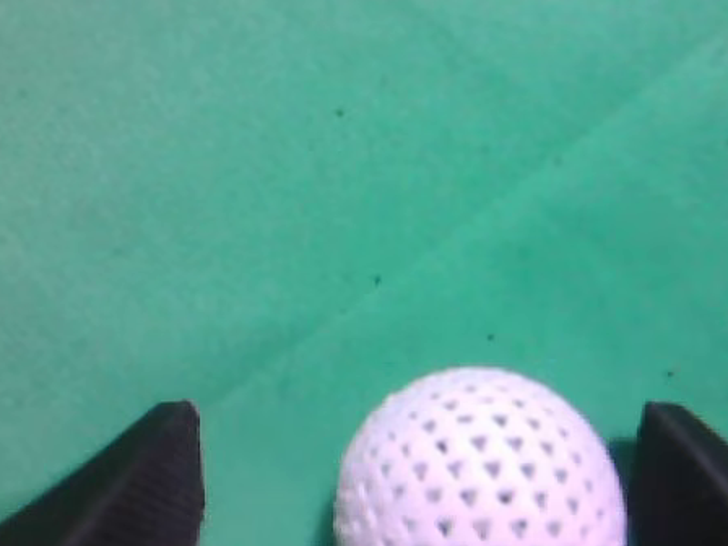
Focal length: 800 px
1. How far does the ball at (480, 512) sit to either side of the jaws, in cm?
right: 0.7 centimetres
